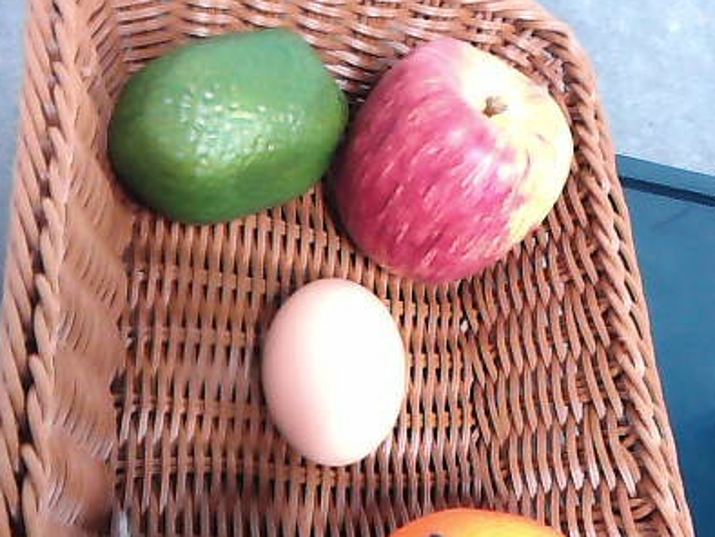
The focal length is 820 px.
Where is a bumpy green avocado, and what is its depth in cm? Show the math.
Pixel: (224, 124)
Opposite edges: (110, 161), (340, 89)
Size in pixels = sqrt((340 - 110)**2 + (161 - 89)**2) = 241 px
True size ~ 7.6 cm
Distance = focal length * true size / size in pixels = 820 * 7.6 / 241 = 25.9 cm
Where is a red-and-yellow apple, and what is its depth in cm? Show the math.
Pixel: (454, 156)
Opposite edges: (388, 268), (512, 65)
Size in pixels = sqrt((512 - 388)**2 + (268 - 65)**2) = 238 px
True size ~ 7.7 cm
Distance = focal length * true size / size in pixels = 820 * 7.7 / 238 = 26.5 cm
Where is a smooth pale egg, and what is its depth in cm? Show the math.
Pixel: (334, 372)
Opposite edges: (334, 278), (334, 467)
Size in pixels = 467 - 278 = 189 px
True size ~ 5.9 cm
Distance = focal length * true size / size in pixels = 820 * 5.9 / 189 = 25.6 cm
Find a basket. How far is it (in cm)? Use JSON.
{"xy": [73, 387], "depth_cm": 20.8}
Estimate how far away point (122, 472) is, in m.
0.247
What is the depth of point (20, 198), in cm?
20.6
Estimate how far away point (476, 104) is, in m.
0.252
